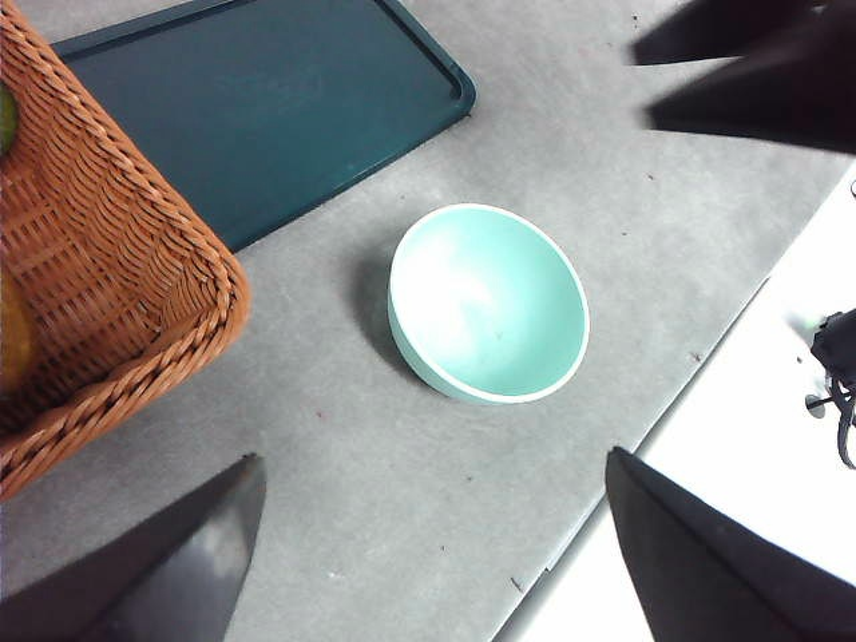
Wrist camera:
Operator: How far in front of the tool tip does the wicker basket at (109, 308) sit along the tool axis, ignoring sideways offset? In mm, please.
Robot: 184 mm
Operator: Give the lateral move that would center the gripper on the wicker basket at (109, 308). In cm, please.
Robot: 16.6 cm left
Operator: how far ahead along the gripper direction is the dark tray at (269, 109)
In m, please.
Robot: 0.314 m
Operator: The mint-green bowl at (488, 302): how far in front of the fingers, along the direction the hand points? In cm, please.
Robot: 27.7 cm
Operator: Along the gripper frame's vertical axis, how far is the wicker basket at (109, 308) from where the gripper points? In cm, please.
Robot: 3.0 cm down
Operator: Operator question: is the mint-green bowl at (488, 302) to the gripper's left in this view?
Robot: No
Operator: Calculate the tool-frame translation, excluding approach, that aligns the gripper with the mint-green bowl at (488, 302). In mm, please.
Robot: 33 mm right and 59 mm down
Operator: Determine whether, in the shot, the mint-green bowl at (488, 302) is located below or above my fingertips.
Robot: Above
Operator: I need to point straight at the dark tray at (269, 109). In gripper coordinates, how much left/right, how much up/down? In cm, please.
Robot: 11.0 cm left and 6.2 cm up
